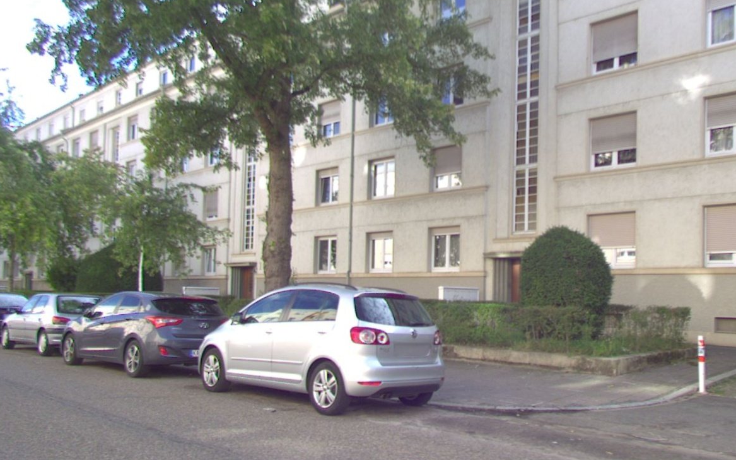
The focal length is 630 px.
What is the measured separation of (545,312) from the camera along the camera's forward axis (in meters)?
12.0

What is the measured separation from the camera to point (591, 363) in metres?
11.0

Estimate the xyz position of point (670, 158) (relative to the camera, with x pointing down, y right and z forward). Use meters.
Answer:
(-2.04, 8.68, 17.40)

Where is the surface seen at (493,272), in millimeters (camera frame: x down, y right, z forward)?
(1461, 4450, 21869)

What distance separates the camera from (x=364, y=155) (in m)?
27.4

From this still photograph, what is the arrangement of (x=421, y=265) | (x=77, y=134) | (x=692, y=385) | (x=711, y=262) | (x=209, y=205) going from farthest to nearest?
(x=77, y=134), (x=209, y=205), (x=421, y=265), (x=711, y=262), (x=692, y=385)

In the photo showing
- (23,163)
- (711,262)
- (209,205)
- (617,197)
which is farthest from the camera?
(209,205)

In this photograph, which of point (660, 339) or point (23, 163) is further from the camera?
point (23, 163)

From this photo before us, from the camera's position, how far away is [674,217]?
1714 cm

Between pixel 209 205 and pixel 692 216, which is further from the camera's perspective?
pixel 209 205

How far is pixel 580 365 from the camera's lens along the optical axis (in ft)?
36.6

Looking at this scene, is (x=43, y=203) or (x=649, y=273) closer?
(x=649, y=273)

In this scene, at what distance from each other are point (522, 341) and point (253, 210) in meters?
23.1

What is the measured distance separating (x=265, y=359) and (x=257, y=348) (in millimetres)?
253

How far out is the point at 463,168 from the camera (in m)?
23.1

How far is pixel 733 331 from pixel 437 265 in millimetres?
11410

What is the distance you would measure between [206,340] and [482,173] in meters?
14.9

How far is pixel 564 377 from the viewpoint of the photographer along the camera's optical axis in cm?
1080

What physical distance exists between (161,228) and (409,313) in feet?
59.8

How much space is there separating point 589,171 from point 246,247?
20.9 meters

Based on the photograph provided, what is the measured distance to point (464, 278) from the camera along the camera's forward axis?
22.6 metres

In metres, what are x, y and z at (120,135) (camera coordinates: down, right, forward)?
(-6.30, -17.17, 46.87)

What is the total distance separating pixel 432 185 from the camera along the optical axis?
80.4 ft
